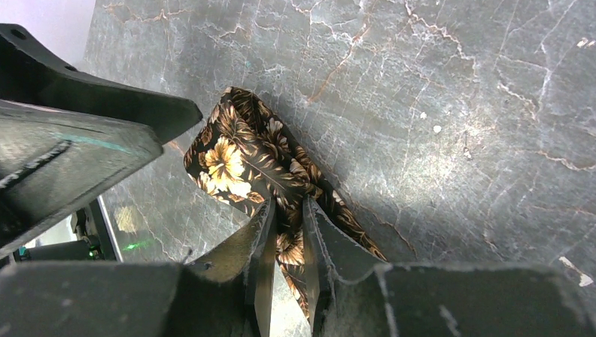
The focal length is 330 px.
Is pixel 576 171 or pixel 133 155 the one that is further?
pixel 133 155

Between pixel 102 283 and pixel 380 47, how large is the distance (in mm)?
129

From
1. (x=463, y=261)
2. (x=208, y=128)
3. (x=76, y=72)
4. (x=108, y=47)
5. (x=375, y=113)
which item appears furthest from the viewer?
(x=108, y=47)

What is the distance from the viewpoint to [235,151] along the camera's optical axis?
0.144m

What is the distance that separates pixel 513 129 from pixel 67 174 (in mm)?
165

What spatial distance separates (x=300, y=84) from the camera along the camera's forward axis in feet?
0.530

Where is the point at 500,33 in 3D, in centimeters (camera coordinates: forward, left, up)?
(10.4, -6.5, 4.3)

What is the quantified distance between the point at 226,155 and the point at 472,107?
0.329ft

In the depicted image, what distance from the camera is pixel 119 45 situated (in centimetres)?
32.1

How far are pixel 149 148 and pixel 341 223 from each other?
0.278 ft

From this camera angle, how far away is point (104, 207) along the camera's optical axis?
0.360 m

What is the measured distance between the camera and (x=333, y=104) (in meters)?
0.148

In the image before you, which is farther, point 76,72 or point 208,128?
point 76,72

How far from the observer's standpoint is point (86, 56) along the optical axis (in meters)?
0.395

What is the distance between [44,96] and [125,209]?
165 millimetres

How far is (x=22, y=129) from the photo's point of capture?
0.403ft

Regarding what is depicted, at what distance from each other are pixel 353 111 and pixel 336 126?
10 millimetres

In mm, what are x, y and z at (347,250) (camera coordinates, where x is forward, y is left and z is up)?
(87, -13, -22)

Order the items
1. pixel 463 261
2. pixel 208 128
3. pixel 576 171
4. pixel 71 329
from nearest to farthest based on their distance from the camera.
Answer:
pixel 71 329, pixel 576 171, pixel 463 261, pixel 208 128

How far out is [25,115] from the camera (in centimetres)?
12.0

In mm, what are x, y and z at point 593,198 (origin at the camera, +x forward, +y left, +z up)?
(91, -82, -8)

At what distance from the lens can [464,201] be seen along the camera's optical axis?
4.43 inches

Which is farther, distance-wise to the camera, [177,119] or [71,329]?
[177,119]
